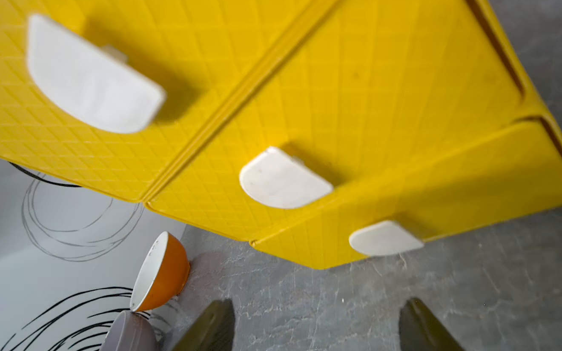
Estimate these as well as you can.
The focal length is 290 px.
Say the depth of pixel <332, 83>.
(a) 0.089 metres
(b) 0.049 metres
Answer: a
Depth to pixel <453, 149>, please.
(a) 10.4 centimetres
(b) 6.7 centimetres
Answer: a
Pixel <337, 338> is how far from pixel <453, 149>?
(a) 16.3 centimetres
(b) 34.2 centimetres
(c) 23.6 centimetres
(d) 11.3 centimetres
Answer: a
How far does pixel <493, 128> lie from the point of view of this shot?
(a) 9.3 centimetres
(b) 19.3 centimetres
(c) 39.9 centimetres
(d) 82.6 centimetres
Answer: a
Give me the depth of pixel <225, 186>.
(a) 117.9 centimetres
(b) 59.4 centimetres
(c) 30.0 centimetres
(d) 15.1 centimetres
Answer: d
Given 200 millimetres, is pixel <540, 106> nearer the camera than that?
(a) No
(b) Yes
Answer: b
